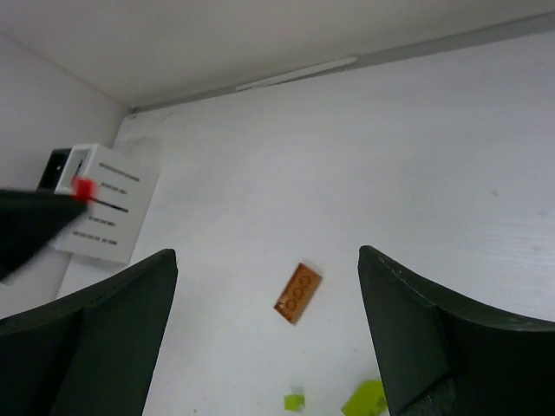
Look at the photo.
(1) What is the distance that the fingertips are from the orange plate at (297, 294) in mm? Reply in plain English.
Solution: The orange plate is located 266 millimeters from the end effector's fingertips.
